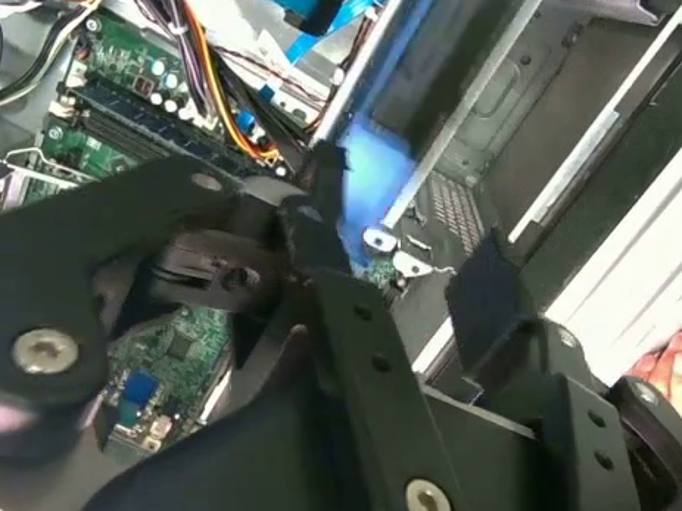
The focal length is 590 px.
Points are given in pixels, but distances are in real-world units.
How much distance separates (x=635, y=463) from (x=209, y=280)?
8.2 cm

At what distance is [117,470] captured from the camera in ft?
0.217

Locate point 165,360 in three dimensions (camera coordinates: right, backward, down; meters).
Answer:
(-0.128, -0.434, 0.077)

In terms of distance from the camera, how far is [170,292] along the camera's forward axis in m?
0.098

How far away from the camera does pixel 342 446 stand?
69mm

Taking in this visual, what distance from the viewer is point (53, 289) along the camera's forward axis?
72 millimetres

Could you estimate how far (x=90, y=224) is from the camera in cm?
8.5

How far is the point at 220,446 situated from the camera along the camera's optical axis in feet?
0.218

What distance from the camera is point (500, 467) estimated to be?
0.079 m

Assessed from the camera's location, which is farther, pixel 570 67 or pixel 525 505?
pixel 570 67

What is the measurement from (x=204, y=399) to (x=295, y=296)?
36.2cm

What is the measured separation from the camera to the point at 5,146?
0.355 metres

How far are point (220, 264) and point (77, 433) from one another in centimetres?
4.1

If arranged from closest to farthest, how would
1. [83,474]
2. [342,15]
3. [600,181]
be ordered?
[83,474]
[600,181]
[342,15]

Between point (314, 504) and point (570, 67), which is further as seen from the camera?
point (570, 67)

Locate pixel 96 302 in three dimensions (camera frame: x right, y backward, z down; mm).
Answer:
(-30, -74, 6)

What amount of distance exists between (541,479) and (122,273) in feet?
0.217

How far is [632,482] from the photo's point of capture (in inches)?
3.11

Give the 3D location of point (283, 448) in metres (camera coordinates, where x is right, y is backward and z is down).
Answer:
(-0.007, -0.070, 0.023)

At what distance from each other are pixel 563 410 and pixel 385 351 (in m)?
0.031

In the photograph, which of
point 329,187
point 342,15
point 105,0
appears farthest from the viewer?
point 105,0

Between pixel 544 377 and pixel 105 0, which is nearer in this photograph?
pixel 544 377

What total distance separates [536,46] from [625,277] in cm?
17.2
